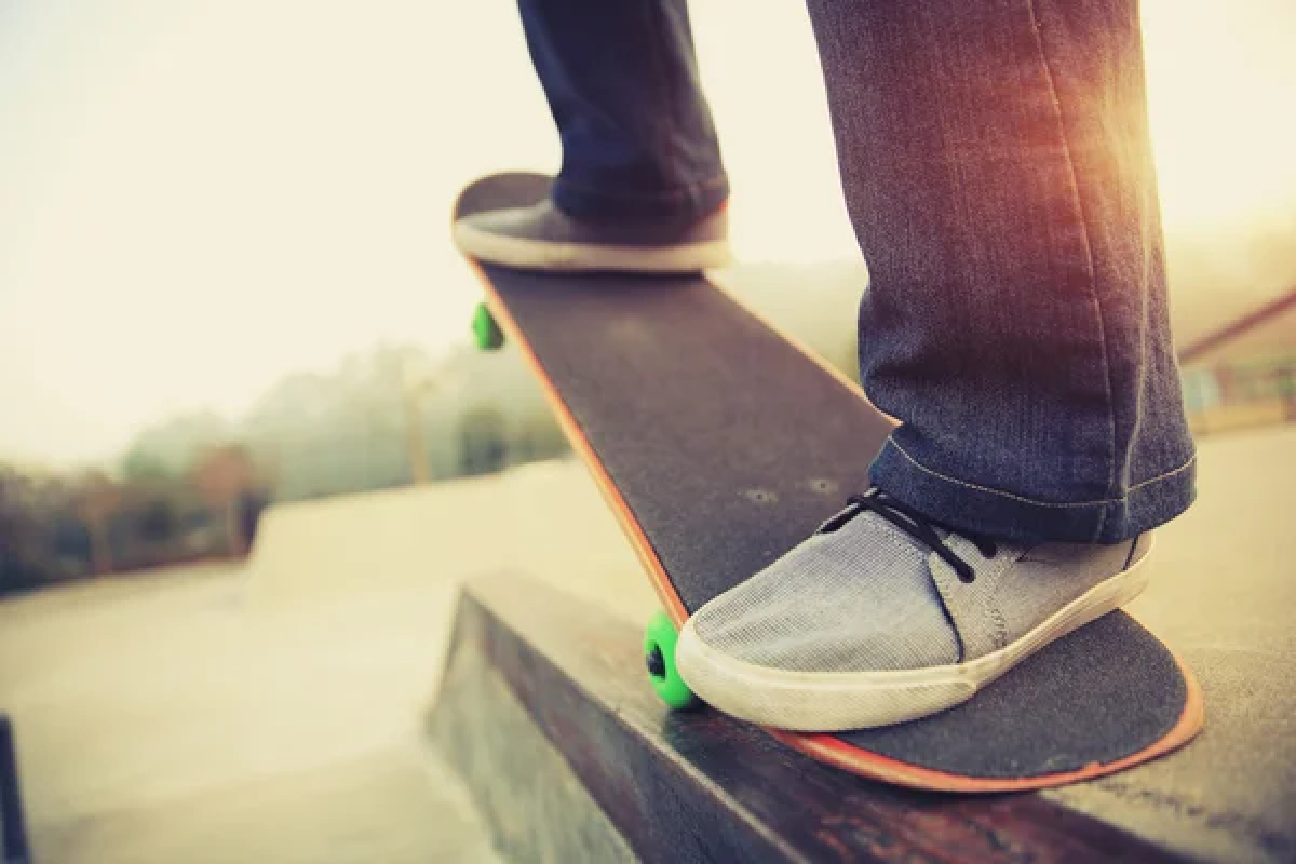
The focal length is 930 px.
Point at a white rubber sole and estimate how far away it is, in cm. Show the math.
Location: (880, 687)
Edge pixels: (711, 705), (1143, 588)
Size in the image = √((1143 − 711)² + (705 − 588)²) = 448 px
True size ≈ 22.8 cm
Distance from the camera = focal length × true size / size in the image = 930 × 22.8 / 448 = 47.3 cm
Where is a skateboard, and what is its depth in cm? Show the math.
Location: (765, 484)
Edge pixels: (454, 212), (1115, 770)
Size in the image = √((1115 − 454)² + (770 − 212)²) = 865 px
True size ≈ 71.9 cm
Distance from the camera = focal length × true size / size in the image = 930 × 71.9 / 865 = 77.3 cm
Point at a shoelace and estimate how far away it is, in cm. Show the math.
Location: (910, 528)
Edge pixels: (847, 502), (992, 556)
Size in the image = √((992 − 847)² + (556 − 502)²) = 155 px
True size ≈ 8.7 cm
Distance from the camera = focal length × true size / size in the image = 930 × 8.7 / 155 = 52.2 cm
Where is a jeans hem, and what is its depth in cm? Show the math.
Location: (1035, 513)
Edge pixels: (871, 478), (1186, 508)
Size in the image = √((1186 − 871)² + (508 − 478)²) = 316 px
True size ≈ 16.8 cm
Distance from the camera = focal length × true size / size in the image = 930 × 16.8 / 316 = 49.4 cm
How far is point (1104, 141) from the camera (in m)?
0.47
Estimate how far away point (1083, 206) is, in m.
0.46
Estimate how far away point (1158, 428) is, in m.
0.50
